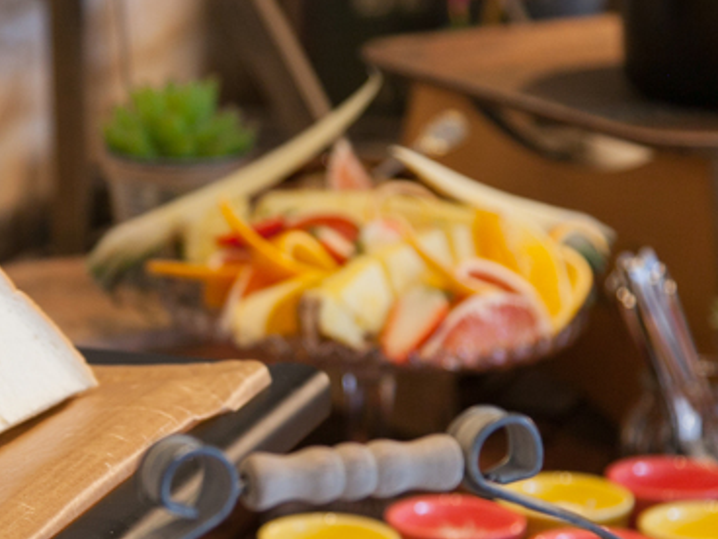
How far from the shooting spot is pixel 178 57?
2.62 meters

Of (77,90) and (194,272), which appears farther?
(77,90)

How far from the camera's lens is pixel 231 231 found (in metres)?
1.56

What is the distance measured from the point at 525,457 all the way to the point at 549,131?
1.45 metres

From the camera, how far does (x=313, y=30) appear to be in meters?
2.65

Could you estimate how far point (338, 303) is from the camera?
1.44 metres

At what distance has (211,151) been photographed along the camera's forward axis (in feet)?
6.15

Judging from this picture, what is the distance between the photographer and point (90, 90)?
2.28 metres

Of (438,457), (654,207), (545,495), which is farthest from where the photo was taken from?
(654,207)

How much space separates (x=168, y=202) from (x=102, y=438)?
1011 millimetres

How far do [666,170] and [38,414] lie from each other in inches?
35.7

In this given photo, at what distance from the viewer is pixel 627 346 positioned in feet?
5.91

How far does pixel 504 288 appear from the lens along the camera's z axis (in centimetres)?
149

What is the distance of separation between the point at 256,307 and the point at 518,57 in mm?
603

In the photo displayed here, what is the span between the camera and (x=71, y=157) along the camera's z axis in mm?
1988

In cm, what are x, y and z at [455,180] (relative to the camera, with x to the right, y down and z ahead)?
(8, -8, 169)

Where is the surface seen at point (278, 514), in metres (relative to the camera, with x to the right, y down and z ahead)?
(-0.06, 0.19, 1.53)

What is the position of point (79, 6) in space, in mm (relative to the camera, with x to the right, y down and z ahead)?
(-286, -269, 1968)

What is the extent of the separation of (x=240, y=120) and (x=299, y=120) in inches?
7.9

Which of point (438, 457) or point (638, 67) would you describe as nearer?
point (438, 457)

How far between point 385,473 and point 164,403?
0.94 feet

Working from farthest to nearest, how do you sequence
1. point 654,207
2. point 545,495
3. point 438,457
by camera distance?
1. point 654,207
2. point 545,495
3. point 438,457

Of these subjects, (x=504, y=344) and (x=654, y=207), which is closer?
(x=504, y=344)
